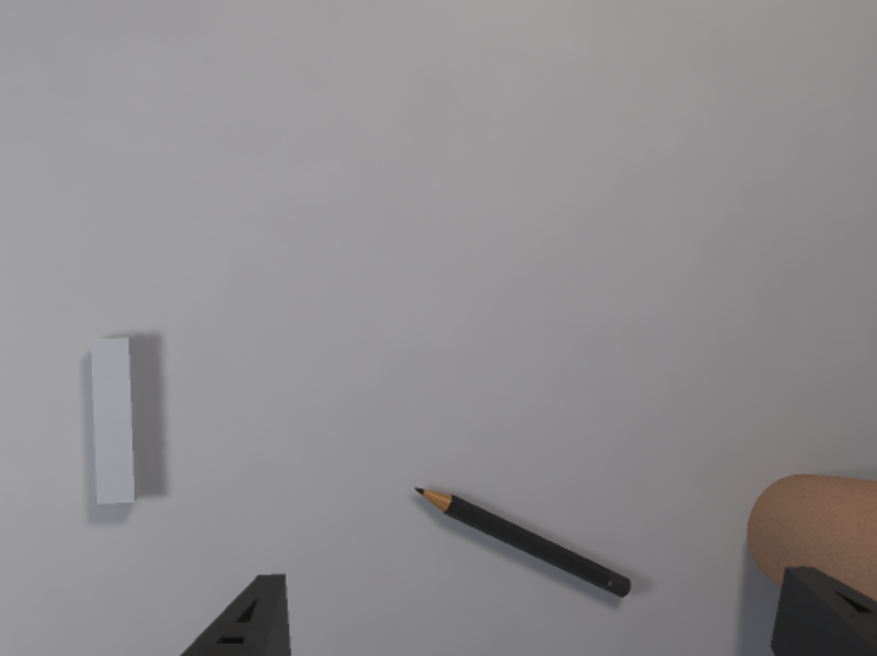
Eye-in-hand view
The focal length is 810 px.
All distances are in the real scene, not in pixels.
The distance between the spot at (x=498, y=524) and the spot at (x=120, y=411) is 6.8 inches.
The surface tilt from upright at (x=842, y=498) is 4 deg.
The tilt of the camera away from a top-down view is 10 deg.
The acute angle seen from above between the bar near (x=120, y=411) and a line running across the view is 89 deg.
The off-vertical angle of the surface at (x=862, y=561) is 2 deg.
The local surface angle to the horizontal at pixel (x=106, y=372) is 0 deg.
